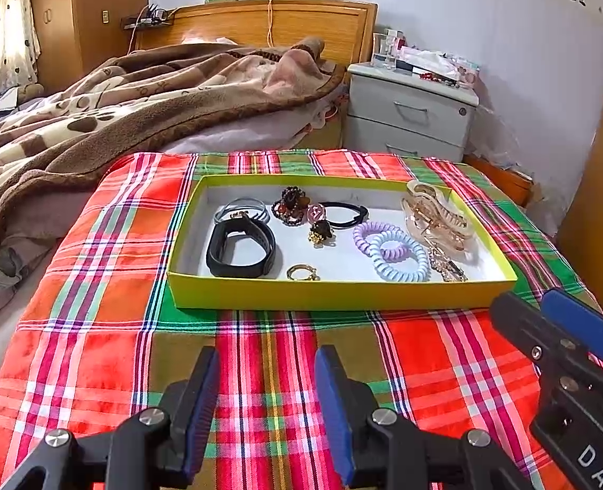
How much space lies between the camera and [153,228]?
0.289 m

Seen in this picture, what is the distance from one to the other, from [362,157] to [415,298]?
0.906 ft

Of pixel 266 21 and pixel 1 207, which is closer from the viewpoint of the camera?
pixel 1 207

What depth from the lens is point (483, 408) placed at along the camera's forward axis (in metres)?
0.173

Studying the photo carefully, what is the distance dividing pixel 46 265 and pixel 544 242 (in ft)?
2.297

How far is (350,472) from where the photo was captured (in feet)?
0.203

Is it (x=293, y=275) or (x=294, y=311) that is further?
(x=293, y=275)

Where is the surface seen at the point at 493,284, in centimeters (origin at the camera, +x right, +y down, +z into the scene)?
(15.4, 2.8, 22.5)

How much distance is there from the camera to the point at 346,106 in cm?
96.7

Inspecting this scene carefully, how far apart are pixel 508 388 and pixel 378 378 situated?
0.106 metres

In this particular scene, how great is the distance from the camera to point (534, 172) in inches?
43.83

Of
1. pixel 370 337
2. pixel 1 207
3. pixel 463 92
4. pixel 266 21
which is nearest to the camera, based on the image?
pixel 370 337

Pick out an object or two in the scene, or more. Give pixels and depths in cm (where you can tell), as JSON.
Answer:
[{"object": "plaid cloth", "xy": [271, 436], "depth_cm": 15.5}, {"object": "grey nightstand", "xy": [411, 117], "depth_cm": 88.1}, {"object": "yellow tray", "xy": [324, 296], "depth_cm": 21.7}, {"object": "gold ring", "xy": [301, 273]}, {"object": "black hair tie", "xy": [342, 215]}, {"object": "brown blanket", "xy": [60, 130], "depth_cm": 61.0}]

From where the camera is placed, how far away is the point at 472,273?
278 millimetres

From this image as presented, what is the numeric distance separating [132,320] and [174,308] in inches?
1.29

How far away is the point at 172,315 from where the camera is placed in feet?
0.694

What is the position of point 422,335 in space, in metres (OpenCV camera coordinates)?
(0.089, 0.064, 0.217)

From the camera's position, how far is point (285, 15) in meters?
1.190
